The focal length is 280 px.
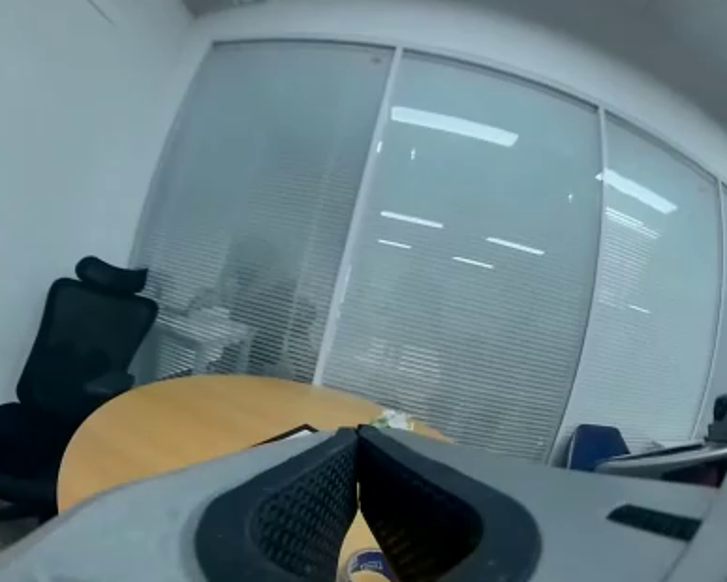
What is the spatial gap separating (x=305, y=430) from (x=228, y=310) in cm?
70.1

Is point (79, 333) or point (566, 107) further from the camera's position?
point (566, 107)

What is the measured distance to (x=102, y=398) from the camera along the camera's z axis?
507 millimetres

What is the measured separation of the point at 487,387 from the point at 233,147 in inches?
60.58

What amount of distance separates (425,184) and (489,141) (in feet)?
1.215

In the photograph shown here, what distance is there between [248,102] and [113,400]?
53.95 inches

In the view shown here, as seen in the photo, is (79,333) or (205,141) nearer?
(79,333)

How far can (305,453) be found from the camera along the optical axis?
8.4cm

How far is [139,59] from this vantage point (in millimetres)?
923

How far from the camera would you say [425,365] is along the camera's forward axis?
109.0 cm

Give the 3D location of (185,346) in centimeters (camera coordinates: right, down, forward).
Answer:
(-81.0, 25.7, 114.4)

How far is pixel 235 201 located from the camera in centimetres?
115.8

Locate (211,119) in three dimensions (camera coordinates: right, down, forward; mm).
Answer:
(-751, -867, 1178)

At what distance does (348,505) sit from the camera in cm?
9.0

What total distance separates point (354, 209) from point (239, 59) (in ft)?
3.638

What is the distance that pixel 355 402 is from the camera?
0.996 meters

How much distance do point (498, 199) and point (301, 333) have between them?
0.984 m

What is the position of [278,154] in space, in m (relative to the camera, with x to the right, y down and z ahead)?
(-0.372, -0.611, 1.160)

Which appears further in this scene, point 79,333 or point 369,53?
point 369,53

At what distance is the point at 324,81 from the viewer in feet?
3.825

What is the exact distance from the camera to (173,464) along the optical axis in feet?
1.326
